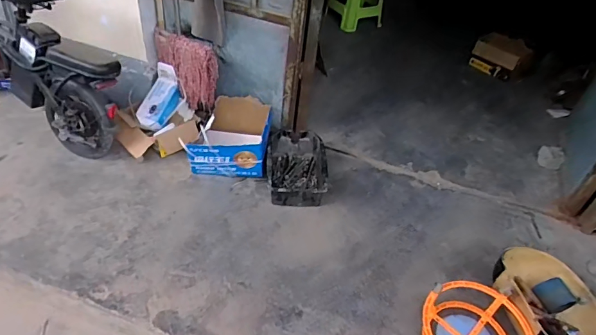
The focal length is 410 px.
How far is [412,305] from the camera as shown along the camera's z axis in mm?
1389

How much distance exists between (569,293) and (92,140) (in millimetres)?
1892

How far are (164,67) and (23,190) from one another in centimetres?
73.5

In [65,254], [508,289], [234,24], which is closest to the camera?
[508,289]

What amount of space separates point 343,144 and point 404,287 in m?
0.764

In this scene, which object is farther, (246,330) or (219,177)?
(219,177)

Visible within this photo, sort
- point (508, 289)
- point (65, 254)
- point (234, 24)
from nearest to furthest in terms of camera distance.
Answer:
point (508, 289), point (65, 254), point (234, 24)

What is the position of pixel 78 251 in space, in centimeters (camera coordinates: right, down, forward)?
(-76.7, 29.5, 142.4)

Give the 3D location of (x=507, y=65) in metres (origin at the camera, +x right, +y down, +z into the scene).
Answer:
(1.188, -0.582, 2.314)

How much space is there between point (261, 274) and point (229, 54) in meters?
0.900

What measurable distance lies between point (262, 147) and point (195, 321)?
68.3 centimetres

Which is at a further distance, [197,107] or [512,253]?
[197,107]

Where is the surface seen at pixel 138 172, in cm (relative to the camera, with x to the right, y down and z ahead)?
(-68.3, 2.3, 174.2)

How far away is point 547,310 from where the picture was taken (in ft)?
4.794

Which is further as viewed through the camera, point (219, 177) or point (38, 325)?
point (219, 177)

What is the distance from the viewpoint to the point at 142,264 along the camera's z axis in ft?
4.670

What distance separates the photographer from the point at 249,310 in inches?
52.68

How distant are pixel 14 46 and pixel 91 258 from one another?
34.33 inches

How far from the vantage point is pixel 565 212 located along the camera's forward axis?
172.9 cm

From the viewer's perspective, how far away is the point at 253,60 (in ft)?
5.518

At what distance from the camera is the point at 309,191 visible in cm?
159.0

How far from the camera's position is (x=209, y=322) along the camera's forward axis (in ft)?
4.280

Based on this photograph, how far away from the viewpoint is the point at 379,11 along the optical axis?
2.559m
